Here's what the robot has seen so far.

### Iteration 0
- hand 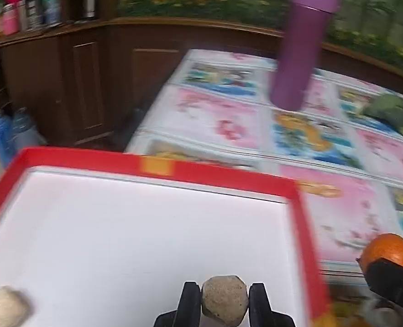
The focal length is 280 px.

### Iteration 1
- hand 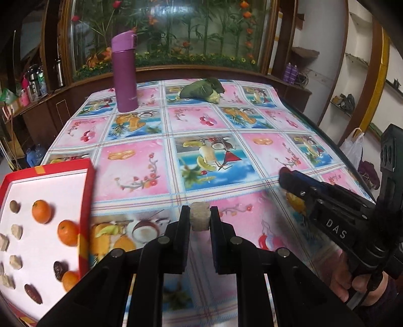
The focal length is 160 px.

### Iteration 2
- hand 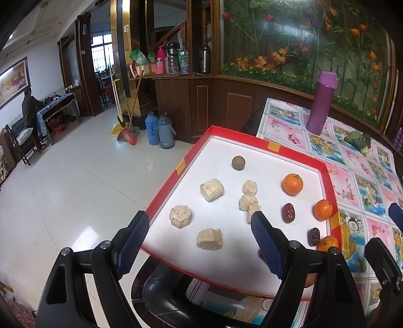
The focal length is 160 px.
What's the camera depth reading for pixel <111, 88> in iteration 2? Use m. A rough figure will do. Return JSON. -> {"estimate_m": 2.88}
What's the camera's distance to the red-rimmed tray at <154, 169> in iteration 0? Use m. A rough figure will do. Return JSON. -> {"estimate_m": 0.25}
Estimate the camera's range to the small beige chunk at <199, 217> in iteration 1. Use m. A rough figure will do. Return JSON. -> {"estimate_m": 0.11}
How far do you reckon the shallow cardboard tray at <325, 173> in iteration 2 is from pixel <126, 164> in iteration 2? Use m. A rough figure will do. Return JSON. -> {"estimate_m": 1.60}
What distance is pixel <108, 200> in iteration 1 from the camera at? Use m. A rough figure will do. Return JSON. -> {"estimate_m": 0.19}
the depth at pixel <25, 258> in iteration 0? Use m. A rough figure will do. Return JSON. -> {"estimate_m": 0.18}
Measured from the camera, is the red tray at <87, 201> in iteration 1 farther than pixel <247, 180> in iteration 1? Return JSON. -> {"estimate": false}
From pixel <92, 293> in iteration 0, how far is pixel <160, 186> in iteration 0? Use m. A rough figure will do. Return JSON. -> {"estimate_m": 0.11}
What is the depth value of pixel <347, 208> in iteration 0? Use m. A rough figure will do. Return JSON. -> {"estimate_m": 0.27}
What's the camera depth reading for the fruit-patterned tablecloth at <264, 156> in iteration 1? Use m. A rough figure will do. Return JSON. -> {"estimate_m": 0.29}
